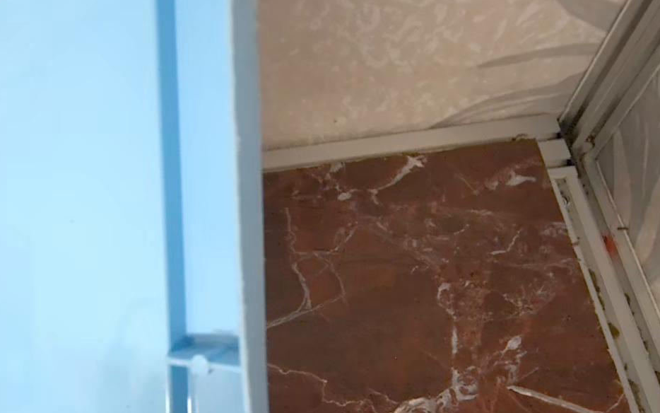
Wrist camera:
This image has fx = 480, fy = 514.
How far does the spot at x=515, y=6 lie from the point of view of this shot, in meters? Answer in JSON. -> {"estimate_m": 0.426}
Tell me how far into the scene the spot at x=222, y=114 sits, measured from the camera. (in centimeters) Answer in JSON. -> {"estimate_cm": 8.8}
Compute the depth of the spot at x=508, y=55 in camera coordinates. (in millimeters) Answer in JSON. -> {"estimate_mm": 461}
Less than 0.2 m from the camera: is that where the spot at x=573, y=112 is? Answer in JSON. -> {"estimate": false}
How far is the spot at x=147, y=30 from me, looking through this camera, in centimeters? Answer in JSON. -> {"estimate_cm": 10.3}
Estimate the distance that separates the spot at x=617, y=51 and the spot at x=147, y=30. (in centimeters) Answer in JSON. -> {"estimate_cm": 44.3}
